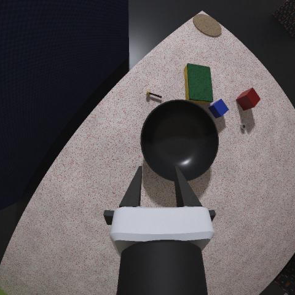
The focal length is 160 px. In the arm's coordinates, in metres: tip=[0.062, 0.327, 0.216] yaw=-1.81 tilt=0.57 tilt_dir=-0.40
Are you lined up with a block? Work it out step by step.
Block: at (218, 109)
Where the gripper would land: (147, 160)
Gap right in the image ≈ 0.174 m
Gap up in the image ≈ 0.121 m
Image right, in the arm's axes = (cos(yaw), sin(yaw)) = (cos(-1.81), sin(-1.81)) = (-0.237, -0.972)
Image up, in the arm's axes = (-sin(yaw), cos(yaw)) = (0.972, -0.237)
Move = gap right × image right + gap up × image up = 0.174 × (-0.237, -0.972) + 0.121 × (0.972, -0.237) = (0.076, -0.198) m
Goal = tip + move = (0.062, 0.327) + (0.076, -0.198) = (0.138, 0.129) m
Length of the move = √(0.076² + (-0.198)²) = 0.212 m
Lined up (within 0.02 m)? 0.212 ≥ 0.02, so no
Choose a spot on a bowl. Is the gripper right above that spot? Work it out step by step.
Bowl: at (179, 139)
Where the gripper would land: (147, 160)
Gap right in the image ≈ 0.081 m
Gap up in the image ≈ 0.044 m
Image right, in the arm's axes = (cos(yaw), sin(yaw)) = (cos(-1.81), sin(-1.81)) = (-0.237, -0.972)
Image up, in the arm's axes = (-sin(yaw), cos(yaw)) = (0.972, -0.237)
Move = gap right × image right + gap up × image up = 0.081 × (-0.237, -0.972) + 0.044 × (0.972, -0.237) = (0.024, -0.089) m
Goal = tip + move = (0.062, 0.327) + (0.024, -0.089) = (0.086, 0.238) m
Length of the move = √(0.024² + (-0.089)²) = 0.092 m
Lined up (within 0.02 m)? 0.092 ≥ 0.02, so no
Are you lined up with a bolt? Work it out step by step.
Bolt: at (153, 94)
Where the gripper would land: (147, 160)
Gap right in the image ≈ 0.016 m
Gap up in the image ≈ 0.150 m
Image right, in the arm's axes = (cos(yaw), sin(yaw)) = (cos(-1.81), sin(-1.81)) = (-0.237, -0.972)
Image up, in the arm's axes = (-sin(yaw), cos(yaw)) = (0.972, -0.237)
Move = gap right × image right + gap up × image up = 0.016 × (-0.237, -0.972) + 0.150 × (0.972, -0.237) = (0.142, -0.051) m
Goal = tip + move = (0.062, 0.327) + (0.142, -0.051) = (0.204, 0.276) m
Length of the move = √(0.142² + (-0.051)²) = 0.151 m
Lined up (within 0.02 m)? 0.151 ≥ 0.02, so no
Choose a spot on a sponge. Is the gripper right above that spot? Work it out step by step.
Sponge: at (198, 84)
Where the gripper would land: (147, 160)
Gap right in the image ≈ 0.123 m
Gap up in the image ≈ 0.177 m
Image right, in the arm's axes = (cos(yaw), sin(yaw)) = (cos(-1.81), sin(-1.81)) = (-0.237, -0.972)
Image up, in the arm's axes = (-sin(yaw), cos(yaw)) = (0.972, -0.237)
Move = gap right × image right + gap up × image up = 0.123 × (-0.237, -0.972) + 0.177 × (0.972, -0.237) = (0.143, -0.162) m
Goal = tip + move = (0.062, 0.327) + (0.143, -0.162) = (0.205, 0.165) m
Length of the move = √(0.143² + (-0.162)²) = 0.216 m
Lined up (within 0.02 m)? 0.216 ≥ 0.02, so no
